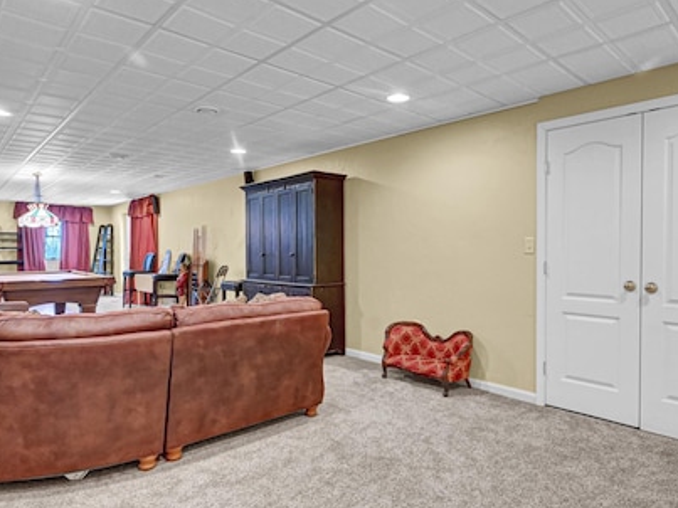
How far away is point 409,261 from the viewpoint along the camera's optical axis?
4.98m

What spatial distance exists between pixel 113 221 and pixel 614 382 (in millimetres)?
12366

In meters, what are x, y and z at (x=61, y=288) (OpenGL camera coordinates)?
(-3.61, -0.48, -6.44)

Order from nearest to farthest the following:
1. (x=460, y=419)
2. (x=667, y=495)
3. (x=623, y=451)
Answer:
1. (x=667, y=495)
2. (x=623, y=451)
3. (x=460, y=419)

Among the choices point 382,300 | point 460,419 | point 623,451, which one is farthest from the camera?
point 382,300

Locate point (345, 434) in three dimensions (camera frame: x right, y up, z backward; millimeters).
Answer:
(52, -1234, -3165)

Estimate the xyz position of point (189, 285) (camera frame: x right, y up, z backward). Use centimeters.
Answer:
(-268, -59, -877)

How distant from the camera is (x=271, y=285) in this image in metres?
6.16

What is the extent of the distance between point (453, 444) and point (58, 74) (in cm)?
372

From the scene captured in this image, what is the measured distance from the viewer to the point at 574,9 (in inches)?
97.9

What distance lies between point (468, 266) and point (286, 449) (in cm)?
239

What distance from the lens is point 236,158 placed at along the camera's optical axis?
654 centimetres

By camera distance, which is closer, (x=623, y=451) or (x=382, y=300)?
(x=623, y=451)

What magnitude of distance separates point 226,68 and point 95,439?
8.09 feet

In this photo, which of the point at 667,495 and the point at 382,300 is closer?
the point at 667,495

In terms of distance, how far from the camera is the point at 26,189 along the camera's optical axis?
31.2 ft

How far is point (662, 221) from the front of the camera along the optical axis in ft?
10.3

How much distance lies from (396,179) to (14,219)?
10.5 metres

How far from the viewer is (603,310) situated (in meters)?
3.44

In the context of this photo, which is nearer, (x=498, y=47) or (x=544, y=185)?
(x=498, y=47)

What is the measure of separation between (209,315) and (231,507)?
1164 millimetres

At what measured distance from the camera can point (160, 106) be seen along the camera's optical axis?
14.1 ft

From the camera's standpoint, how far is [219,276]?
25.8 ft
